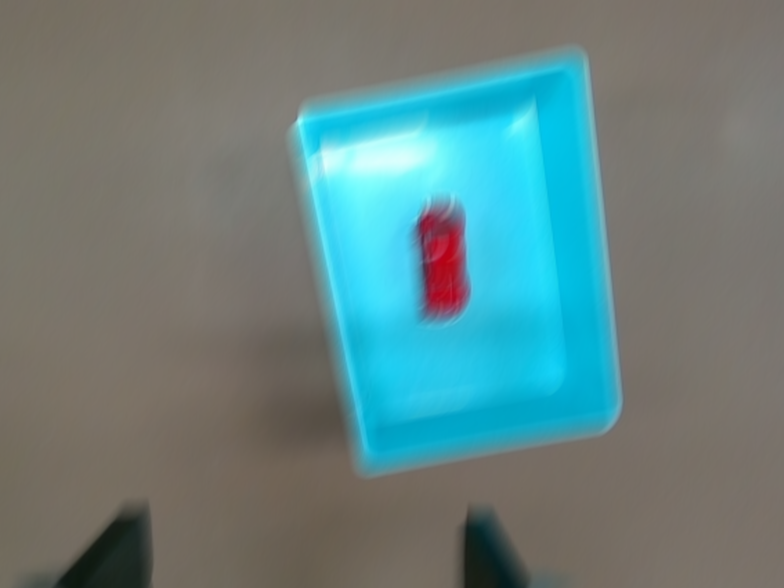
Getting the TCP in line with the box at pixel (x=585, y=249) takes 22.8 cm to the right and 9.8 cm up.
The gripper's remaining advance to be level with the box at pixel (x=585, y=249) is 32.2 cm.
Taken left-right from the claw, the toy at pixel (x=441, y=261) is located 10.8 cm to the right.
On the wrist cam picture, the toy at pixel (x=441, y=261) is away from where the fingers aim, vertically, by 8.9 cm up.
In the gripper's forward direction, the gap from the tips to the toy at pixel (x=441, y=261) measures 36.7 cm.
